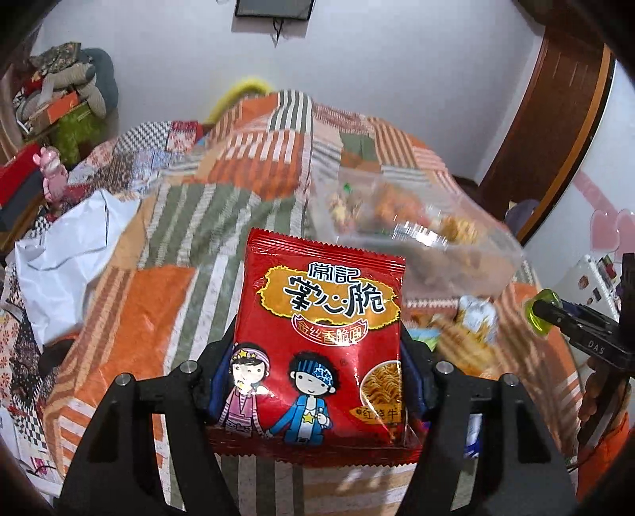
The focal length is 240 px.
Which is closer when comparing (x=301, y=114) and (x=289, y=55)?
(x=301, y=114)

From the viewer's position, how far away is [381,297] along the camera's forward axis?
108mm

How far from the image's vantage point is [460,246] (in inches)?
7.69

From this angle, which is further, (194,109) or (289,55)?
(194,109)

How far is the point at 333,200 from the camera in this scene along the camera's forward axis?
0.280 meters

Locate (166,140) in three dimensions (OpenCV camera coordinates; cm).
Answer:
(-53.8, -41.3, 67.7)

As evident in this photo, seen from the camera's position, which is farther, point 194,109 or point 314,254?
point 194,109

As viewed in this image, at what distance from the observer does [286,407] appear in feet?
0.228

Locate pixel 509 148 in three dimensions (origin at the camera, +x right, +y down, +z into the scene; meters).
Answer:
(1.708, -0.962, 1.519)

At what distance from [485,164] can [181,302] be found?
8.396ft

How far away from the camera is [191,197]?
0.917ft

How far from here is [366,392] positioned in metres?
0.078

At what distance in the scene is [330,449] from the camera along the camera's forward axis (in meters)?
0.067

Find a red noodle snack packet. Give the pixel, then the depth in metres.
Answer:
(318, 341), 0.088 metres

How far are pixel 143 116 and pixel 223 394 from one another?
1.676 metres

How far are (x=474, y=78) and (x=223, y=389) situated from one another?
2166mm

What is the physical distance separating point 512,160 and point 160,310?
2.456 metres

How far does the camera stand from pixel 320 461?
0.223 ft

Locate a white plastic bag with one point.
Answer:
[64,258]
